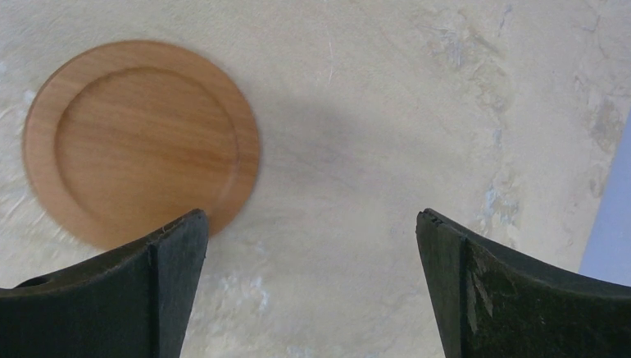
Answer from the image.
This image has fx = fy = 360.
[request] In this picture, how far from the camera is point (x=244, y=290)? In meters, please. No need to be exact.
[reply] about 0.18m
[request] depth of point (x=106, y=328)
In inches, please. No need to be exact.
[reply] about 3in
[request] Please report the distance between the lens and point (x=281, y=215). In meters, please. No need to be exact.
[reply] about 0.18m
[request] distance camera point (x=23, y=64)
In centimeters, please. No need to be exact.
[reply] about 13cm
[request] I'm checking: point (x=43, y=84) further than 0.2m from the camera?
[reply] no
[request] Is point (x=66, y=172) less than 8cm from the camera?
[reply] no
